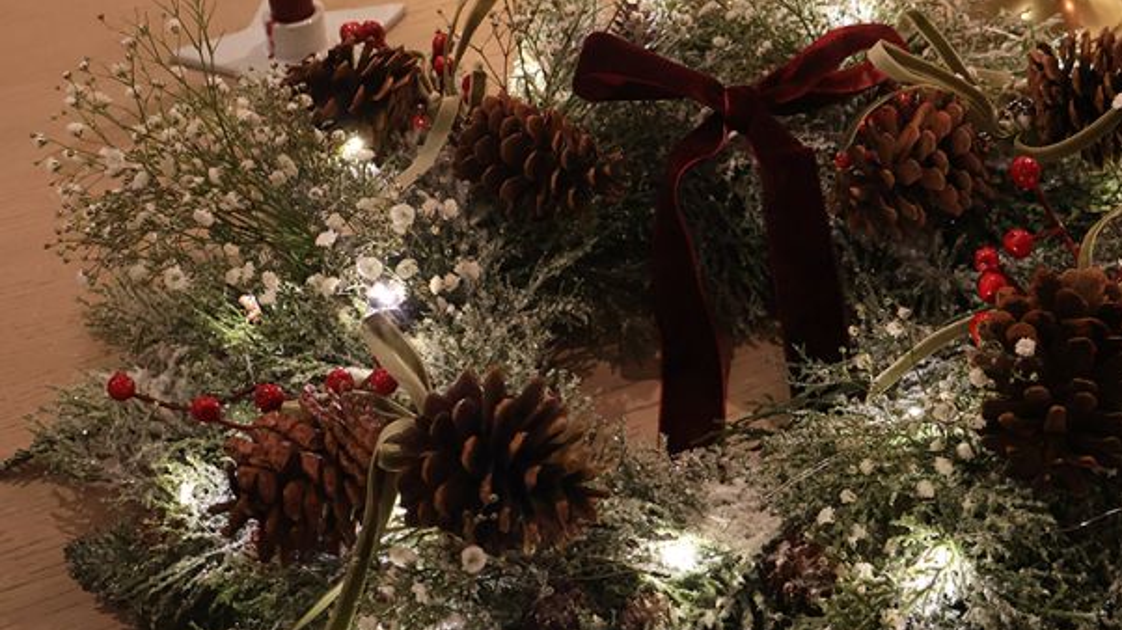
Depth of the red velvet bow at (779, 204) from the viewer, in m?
1.094 m
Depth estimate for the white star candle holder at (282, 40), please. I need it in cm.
124.6 cm
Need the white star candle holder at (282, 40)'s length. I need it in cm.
10.9 cm
